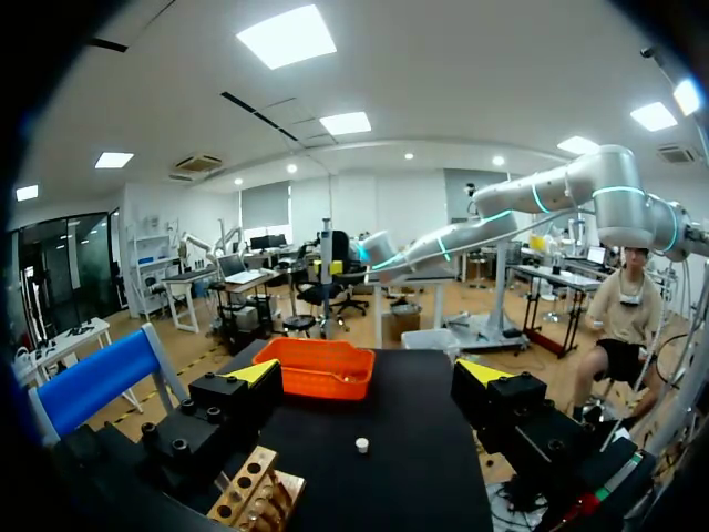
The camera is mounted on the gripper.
dist the spot at (340, 139) to the spot at (175, 200) (m) = 3.67
the spot at (175, 200) depth value (m) = 3.56
depth diff the spot at (340, 139) - the spot at (372, 115) (m) = 0.77
the spot at (229, 320) distance from viewpoint (m) = 2.23
